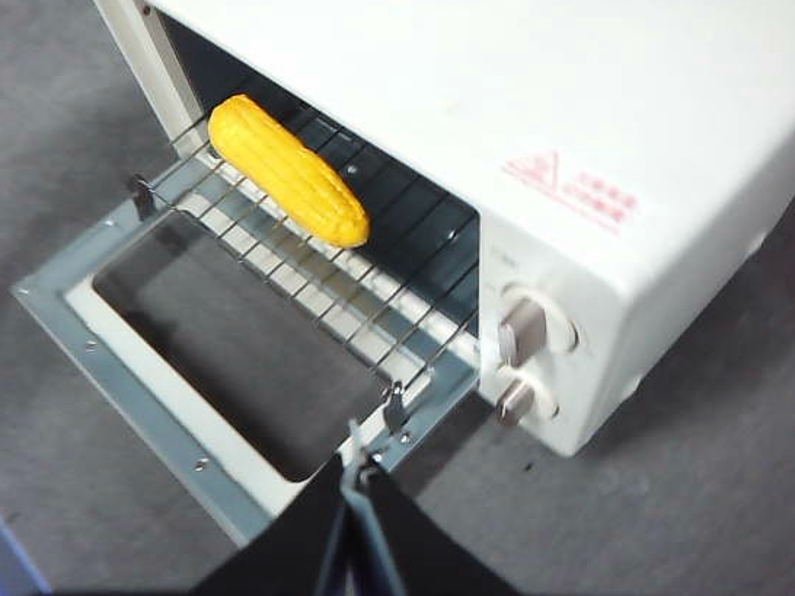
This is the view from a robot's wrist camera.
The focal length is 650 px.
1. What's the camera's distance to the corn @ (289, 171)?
36.9 cm
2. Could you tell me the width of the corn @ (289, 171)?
3.7 cm
